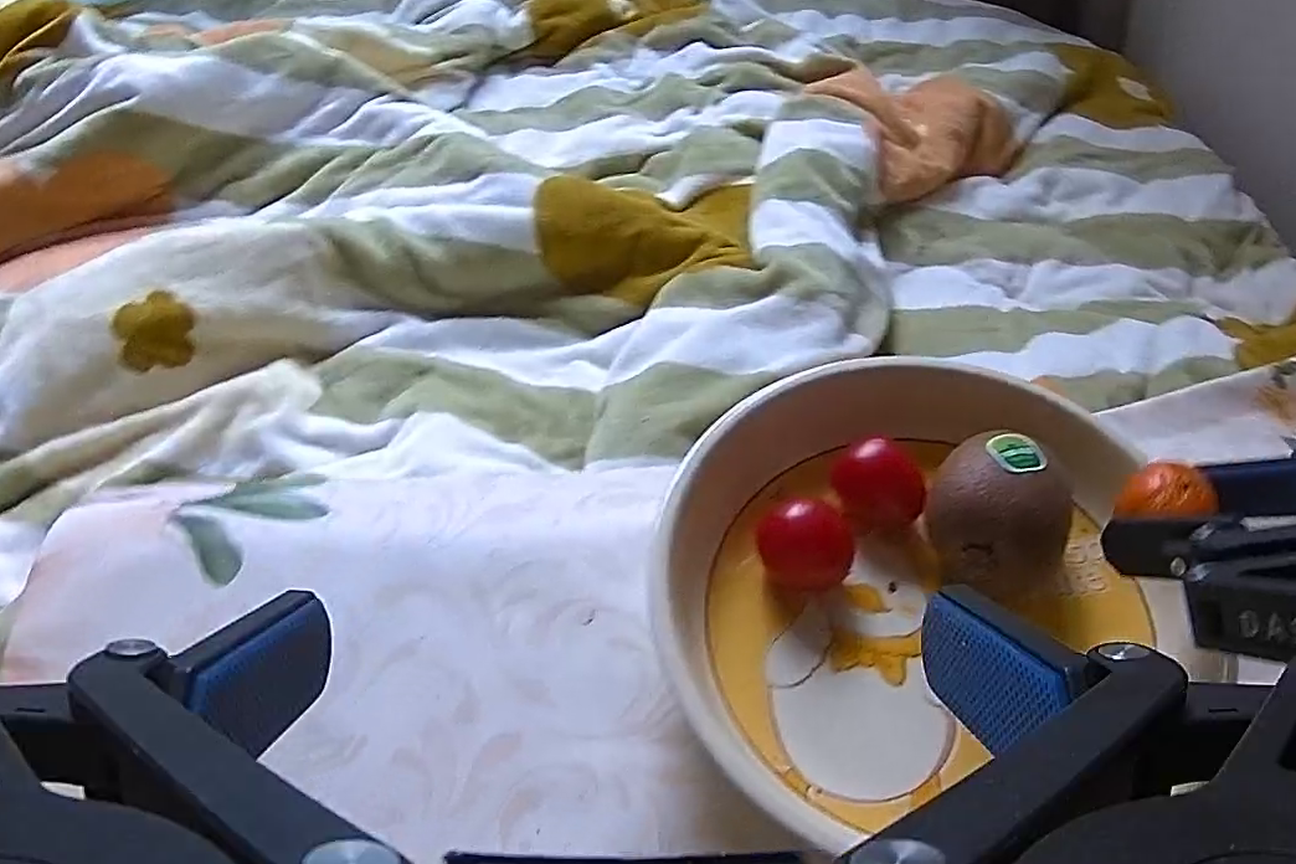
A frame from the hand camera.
Operator: if the fingers only open to 10 mm, is the red tomato at <806, 543> narrow enough for them?
Robot: nope
Operator: Identify the direction, left or right, in which the brown kiwi must move to be horizontally centred in the picture.
Robot: left
